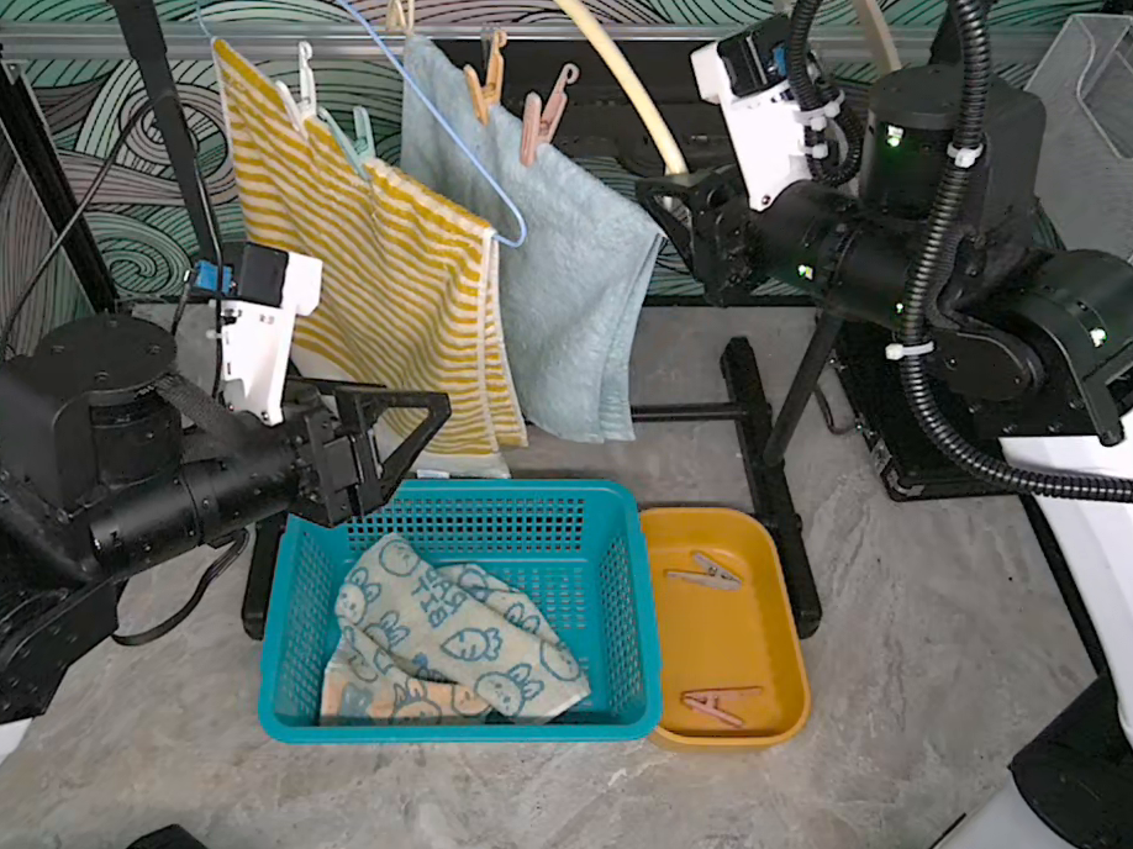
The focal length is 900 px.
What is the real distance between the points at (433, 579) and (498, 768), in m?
0.186
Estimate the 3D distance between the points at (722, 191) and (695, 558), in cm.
57.1
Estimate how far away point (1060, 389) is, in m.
0.378
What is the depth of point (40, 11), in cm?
96.8
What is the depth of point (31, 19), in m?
0.971
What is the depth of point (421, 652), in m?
0.872
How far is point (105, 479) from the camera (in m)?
0.382
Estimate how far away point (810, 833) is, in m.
0.808
